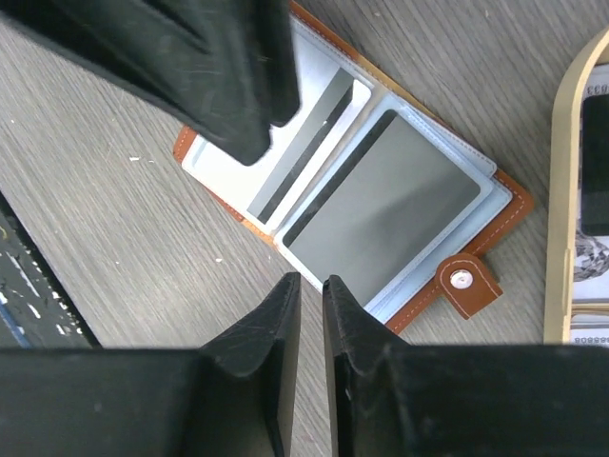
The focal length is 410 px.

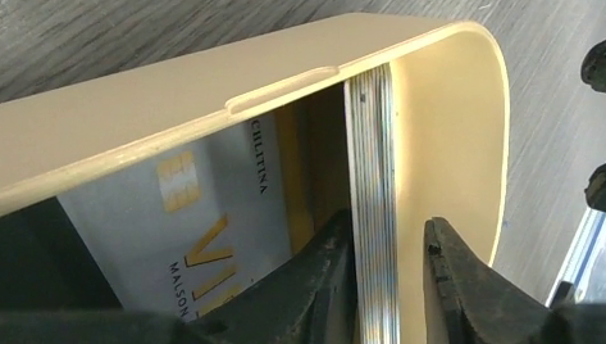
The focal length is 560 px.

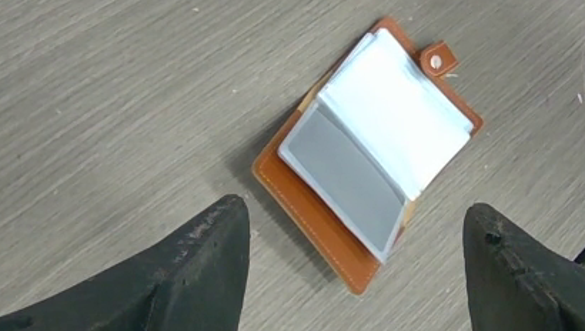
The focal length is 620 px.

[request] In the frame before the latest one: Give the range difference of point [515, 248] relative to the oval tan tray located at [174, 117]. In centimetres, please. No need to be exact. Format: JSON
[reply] {"result_cm": 26}
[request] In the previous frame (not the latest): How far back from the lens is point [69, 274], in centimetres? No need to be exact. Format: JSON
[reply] {"result_cm": 11}
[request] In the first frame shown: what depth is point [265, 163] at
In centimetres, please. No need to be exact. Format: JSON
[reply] {"result_cm": 21}
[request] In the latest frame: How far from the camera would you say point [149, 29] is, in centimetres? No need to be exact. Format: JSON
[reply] {"result_cm": 36}
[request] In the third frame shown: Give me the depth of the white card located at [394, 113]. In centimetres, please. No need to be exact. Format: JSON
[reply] {"result_cm": 40}
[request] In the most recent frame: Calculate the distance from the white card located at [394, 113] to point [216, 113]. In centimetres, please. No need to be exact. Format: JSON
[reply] {"result_cm": 12}
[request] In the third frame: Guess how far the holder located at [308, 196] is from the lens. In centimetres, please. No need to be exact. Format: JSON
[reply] {"result_cm": 35}
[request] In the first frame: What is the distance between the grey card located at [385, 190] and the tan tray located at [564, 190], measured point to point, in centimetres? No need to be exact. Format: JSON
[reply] {"result_cm": 7}
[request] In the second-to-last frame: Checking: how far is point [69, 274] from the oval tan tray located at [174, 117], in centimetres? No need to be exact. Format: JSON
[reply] {"result_cm": 5}
